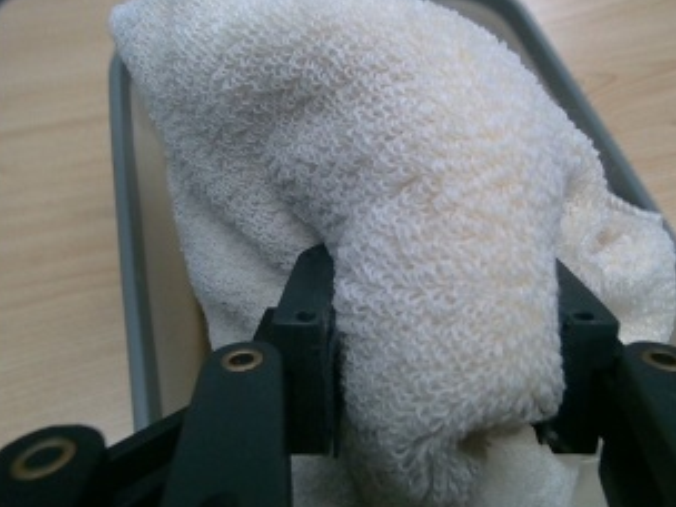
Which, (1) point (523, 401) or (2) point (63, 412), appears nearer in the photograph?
(1) point (523, 401)

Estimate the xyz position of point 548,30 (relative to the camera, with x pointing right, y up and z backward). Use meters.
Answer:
(0.160, 0.170, -0.355)

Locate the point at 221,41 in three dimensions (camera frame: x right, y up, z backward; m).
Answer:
(-0.021, 0.038, -0.087)

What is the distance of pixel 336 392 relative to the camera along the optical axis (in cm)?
8.1

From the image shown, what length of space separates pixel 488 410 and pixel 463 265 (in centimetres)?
2.1

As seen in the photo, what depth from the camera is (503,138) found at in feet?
0.254

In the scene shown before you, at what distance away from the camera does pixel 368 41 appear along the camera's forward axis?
0.080m

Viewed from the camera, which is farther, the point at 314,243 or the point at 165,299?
the point at 165,299

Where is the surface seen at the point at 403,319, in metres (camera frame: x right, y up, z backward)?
(0.010, -0.010, -0.072)

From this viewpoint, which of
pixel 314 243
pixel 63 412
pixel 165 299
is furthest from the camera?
pixel 63 412

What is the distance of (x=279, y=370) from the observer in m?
0.069

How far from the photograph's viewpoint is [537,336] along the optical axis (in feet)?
0.232

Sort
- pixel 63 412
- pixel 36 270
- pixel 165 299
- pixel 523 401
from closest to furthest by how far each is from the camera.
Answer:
pixel 523 401
pixel 165 299
pixel 63 412
pixel 36 270

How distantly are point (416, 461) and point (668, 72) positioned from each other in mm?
385

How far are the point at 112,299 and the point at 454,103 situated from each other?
234 millimetres

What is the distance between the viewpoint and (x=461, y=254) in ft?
0.235

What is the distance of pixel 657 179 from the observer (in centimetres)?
29.1

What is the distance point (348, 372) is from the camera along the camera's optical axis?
0.258ft

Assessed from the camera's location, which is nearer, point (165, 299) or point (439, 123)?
point (439, 123)

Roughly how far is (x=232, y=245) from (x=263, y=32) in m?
0.048

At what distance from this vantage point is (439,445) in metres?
0.071

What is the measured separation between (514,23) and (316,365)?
0.740 ft
